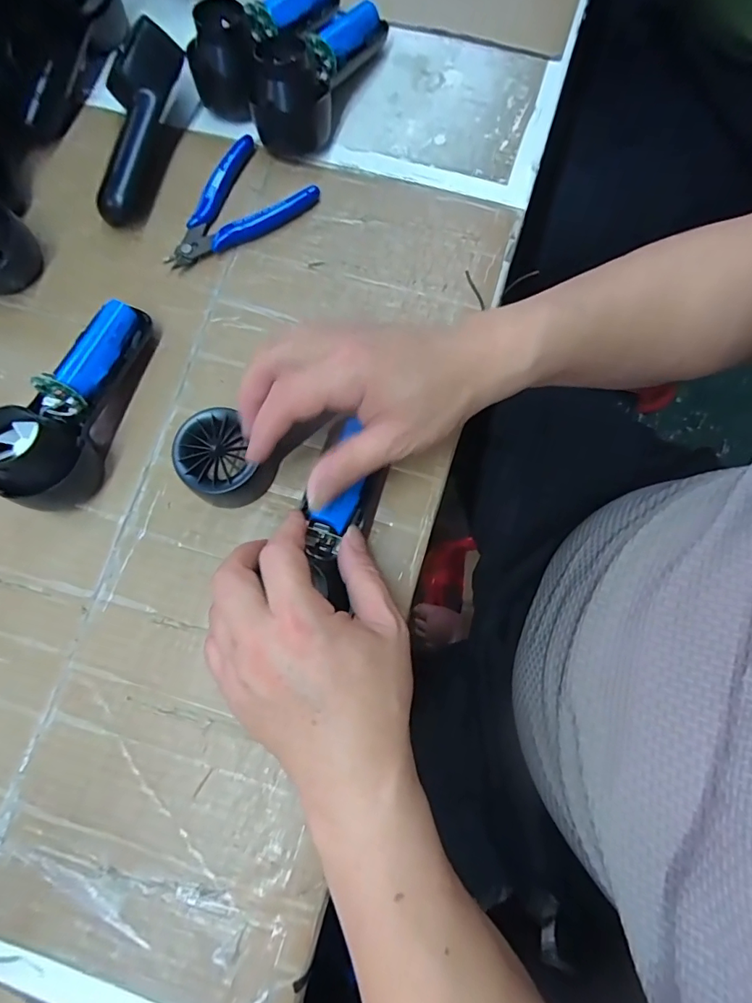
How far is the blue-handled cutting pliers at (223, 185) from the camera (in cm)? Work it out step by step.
Opposite edges: (254, 143), (165, 262)
Actual size across the line of sight ~ 11.2 cm
Apparent size = sqrt((254 - 165)**2 + (262 - 143)**2) = 149 px
Focal length ~ 470 px
Distance from the camera = focal length * actual size / apparent size = 470 * 11.2 / 149 = 35.3 cm
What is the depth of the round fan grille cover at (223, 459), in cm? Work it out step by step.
Opposite edges: (187, 419), (255, 501)
Actual size across the line of sight ~ 7.0 cm
Apparent size = sqrt((255 - 187)**2 + (501 - 419)**2) = 107 px
Distance from the camera = focal length * actual size / apparent size = 470 * 7.0 / 107 = 30.7 cm
